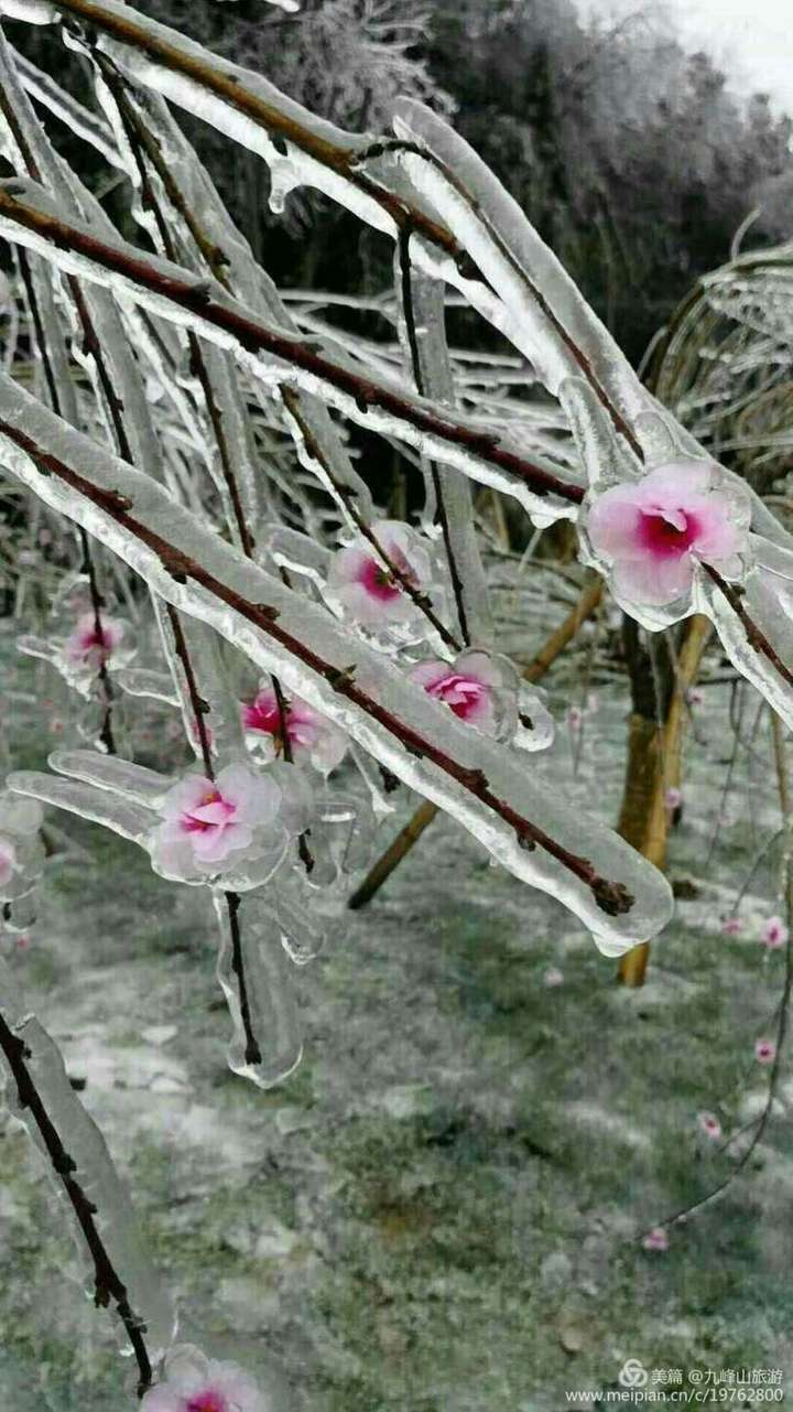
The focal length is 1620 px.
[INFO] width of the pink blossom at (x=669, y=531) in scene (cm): 3
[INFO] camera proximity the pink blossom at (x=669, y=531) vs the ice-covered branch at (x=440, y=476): pink blossom
